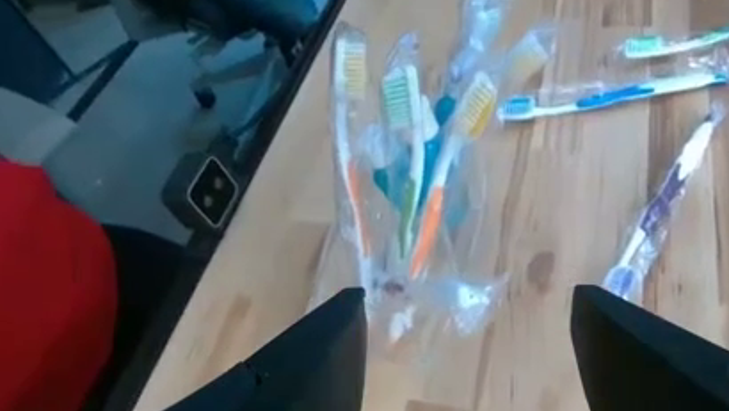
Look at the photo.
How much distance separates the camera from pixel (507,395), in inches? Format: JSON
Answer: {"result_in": 13.1}
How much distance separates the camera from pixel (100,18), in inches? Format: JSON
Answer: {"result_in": 99.7}
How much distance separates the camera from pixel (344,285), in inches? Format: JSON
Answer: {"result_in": 16.2}
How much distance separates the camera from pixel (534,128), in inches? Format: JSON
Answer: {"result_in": 17.7}
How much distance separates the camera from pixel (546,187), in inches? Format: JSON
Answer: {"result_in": 16.3}
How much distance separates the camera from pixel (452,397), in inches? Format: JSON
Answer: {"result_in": 13.4}
